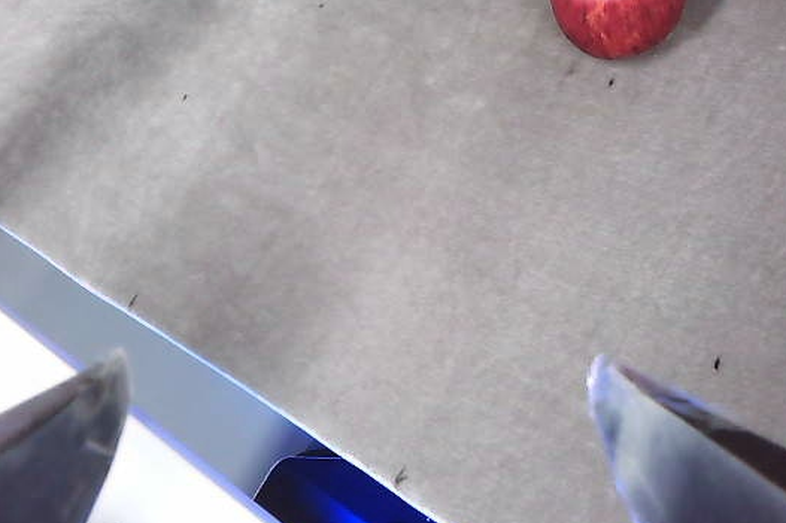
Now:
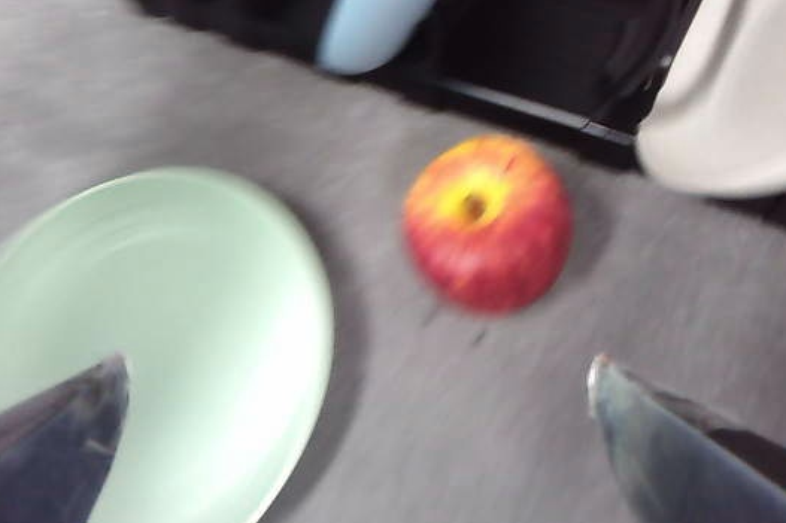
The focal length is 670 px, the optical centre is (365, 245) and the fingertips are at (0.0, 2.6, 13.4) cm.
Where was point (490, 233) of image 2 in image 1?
out of view
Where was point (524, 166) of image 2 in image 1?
out of view
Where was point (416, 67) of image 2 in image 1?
out of view
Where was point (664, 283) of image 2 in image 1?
[768, 27]
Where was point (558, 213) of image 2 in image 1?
out of view
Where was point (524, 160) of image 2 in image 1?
out of view
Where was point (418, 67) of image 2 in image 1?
out of view
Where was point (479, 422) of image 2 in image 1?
[610, 142]
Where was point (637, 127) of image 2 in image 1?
out of view
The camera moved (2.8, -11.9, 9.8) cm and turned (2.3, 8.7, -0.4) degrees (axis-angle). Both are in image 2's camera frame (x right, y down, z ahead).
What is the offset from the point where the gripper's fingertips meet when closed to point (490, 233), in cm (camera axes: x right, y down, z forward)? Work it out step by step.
Match in image 1: out of view, so can't triangulate
Estimated depth: about 26.0 cm
Right of the camera = (x - centre x) * depth / focal length = (490 - 365) * 26.0 / 670 = 4.9 cm
Down from the camera = (y - centre y) * depth / focal length = (233 - 245) * 26.0 / 670 = -0.5 cm
From the fingertips = (right, down, depth) - fingertips = (4.9, -0.5, 26.0) - (0.0, 2.6, 13.4) = (4.9, -3.1, 12.6) cm
Is that point where the fingertips would close? no
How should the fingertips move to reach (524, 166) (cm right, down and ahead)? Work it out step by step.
Match in image 1: out of view, so can't triangulate
Estimated depth: about 26.8 cm
Right of the camera = (x - centre x) * depth / focal length = (524 - 365) * 26.8 / 670 = 6.4 cm
Down from the camera = (y - centre y) * depth / focal length = (166 - 245) * 26.8 / 670 = -3.2 cm
From the fingertips = (right, down, depth) - fingertips = (6.4, -3.2, 26.8) - (0.0, 2.6, 13.4) = (6.4, -5.8, 13.4) cm
Is that point where the fingertips would close? no
